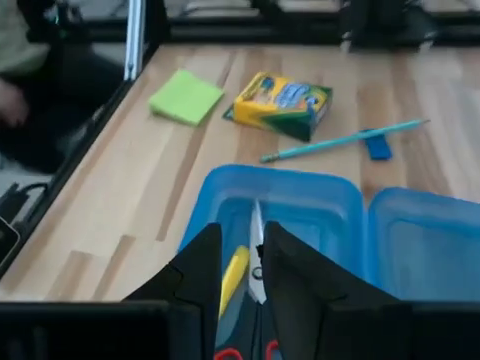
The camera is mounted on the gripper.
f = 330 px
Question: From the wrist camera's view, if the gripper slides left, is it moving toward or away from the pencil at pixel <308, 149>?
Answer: away from

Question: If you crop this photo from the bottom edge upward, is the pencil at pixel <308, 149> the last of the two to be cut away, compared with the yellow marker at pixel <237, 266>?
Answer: yes

